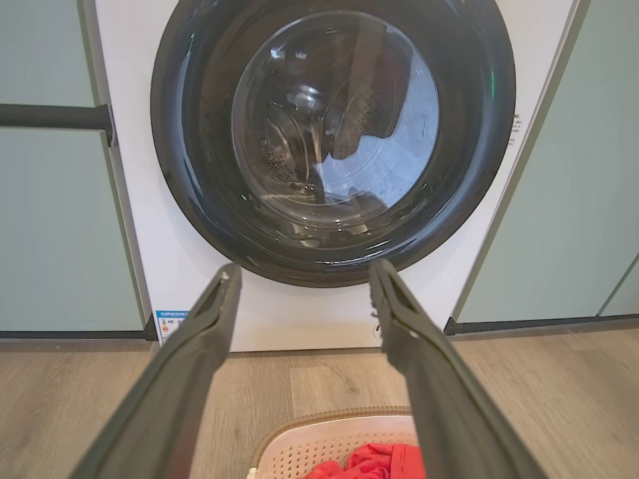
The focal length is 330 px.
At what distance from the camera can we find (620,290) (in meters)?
0.82

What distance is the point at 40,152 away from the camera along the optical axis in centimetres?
43.0

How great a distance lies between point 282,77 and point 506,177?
16.05 inches

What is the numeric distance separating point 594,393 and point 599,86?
0.67 m

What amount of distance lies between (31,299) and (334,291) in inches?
21.89

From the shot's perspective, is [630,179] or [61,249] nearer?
[61,249]

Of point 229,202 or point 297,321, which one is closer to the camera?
point 229,202

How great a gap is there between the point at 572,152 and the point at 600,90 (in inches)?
4.18

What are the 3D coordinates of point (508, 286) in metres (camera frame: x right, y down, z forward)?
(0.422, 0.105, 0.726)

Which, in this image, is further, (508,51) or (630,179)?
(630,179)

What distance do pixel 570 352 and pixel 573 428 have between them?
0.25m

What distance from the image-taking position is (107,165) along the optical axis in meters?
0.46

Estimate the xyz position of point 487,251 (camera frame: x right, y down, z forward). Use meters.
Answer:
(0.337, 0.024, 0.655)

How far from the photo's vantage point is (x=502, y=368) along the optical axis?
30.55 inches

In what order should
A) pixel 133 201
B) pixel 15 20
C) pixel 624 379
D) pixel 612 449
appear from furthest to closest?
pixel 624 379 → pixel 612 449 → pixel 133 201 → pixel 15 20

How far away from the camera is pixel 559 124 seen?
53.6 centimetres

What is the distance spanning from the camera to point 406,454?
1.573 feet

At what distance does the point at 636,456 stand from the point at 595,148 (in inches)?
23.92

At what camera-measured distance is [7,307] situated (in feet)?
1.87

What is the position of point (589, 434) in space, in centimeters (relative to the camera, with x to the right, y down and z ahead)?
(54.8, 39.8, 64.7)

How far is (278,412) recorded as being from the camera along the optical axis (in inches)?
24.45

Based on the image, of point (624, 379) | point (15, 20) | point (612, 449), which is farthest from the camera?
point (624, 379)

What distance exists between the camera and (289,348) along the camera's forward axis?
0.71 meters
